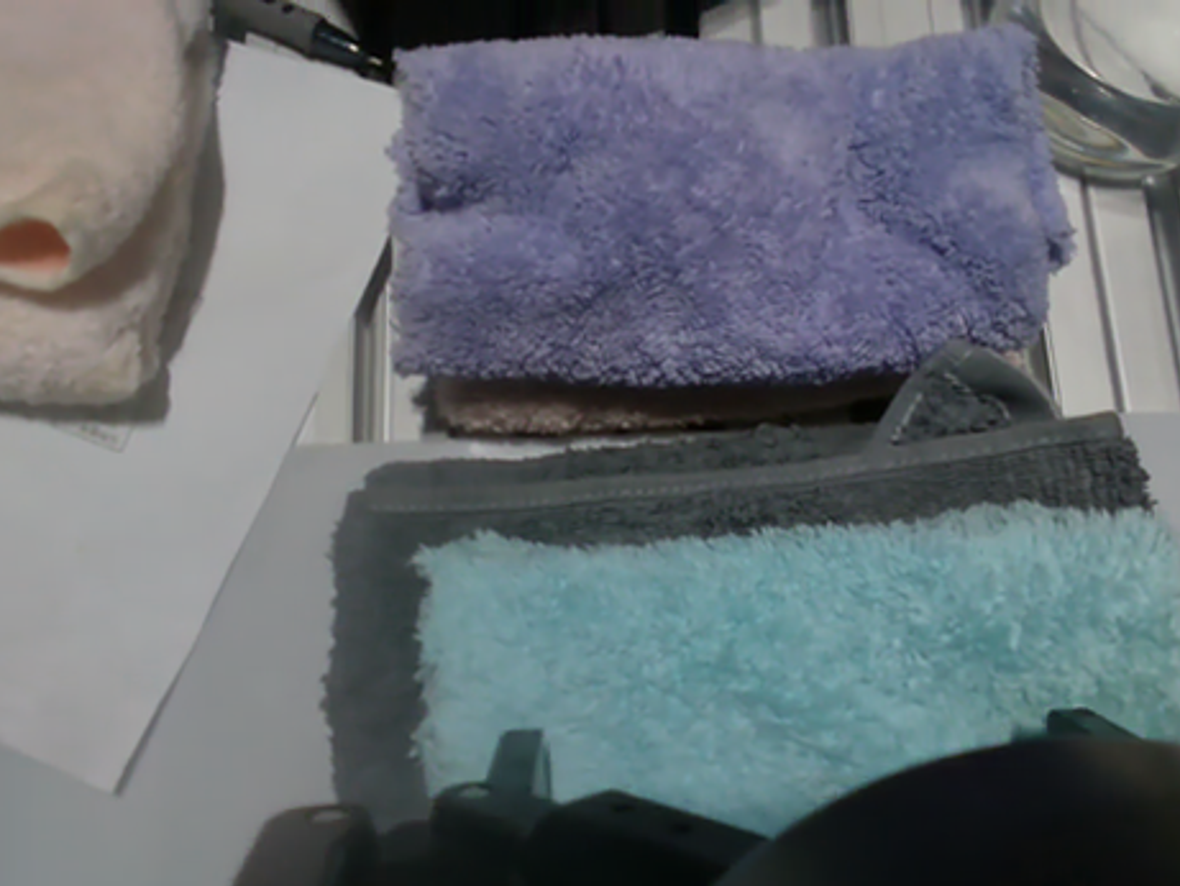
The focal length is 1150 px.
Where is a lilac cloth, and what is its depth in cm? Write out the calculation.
Pixel: (705, 213)
Edge pixels: (393, 219), (1061, 200)
Span in pixels = sqrt((1061 - 393)^2 + (219 - 200)^2) = 668 px
Actual span ≈ 15.5 cm
Distance from the camera = focal length * actual span / span in pixels = 1150 * 15.5 / 668 = 26.7 cm
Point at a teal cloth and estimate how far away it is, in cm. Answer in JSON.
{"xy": [743, 669], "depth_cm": 21.9}
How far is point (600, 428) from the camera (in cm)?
31.5
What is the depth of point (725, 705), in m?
0.22
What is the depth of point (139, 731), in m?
0.30
